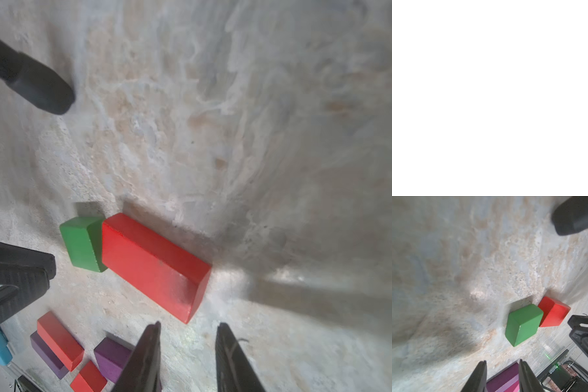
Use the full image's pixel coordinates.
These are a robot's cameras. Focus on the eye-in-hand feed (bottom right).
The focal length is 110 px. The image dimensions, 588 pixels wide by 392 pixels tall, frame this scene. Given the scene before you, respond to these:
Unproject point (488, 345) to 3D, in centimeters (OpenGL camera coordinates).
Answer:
(-0.1, -4.5, -10.4)

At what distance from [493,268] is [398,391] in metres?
0.093

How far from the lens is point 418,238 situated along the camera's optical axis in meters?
0.045

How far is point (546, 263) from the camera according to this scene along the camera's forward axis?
89mm

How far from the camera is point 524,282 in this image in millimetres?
87

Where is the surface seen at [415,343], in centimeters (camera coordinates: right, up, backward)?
(-4.0, -2.5, -6.6)

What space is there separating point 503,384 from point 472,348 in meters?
0.097

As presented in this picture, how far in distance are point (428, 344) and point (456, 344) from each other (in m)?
0.018

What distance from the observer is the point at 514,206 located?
55 mm

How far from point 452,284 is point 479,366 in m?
0.061

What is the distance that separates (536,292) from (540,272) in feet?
0.065

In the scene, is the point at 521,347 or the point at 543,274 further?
the point at 521,347

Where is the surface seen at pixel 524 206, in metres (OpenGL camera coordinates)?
(0.018, 0.041, -0.058)

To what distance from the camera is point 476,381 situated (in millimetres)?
69

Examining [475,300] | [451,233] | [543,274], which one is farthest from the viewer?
[543,274]

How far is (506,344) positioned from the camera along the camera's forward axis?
0.403 feet

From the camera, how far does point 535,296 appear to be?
0.106 m

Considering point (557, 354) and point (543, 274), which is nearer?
point (543, 274)

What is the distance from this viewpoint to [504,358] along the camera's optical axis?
0.460 ft

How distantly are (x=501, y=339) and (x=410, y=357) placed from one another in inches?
2.81

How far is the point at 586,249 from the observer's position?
11.2 cm

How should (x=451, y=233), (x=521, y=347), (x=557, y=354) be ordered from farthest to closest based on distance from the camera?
1. (x=557, y=354)
2. (x=521, y=347)
3. (x=451, y=233)

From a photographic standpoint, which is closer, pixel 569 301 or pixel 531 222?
pixel 531 222
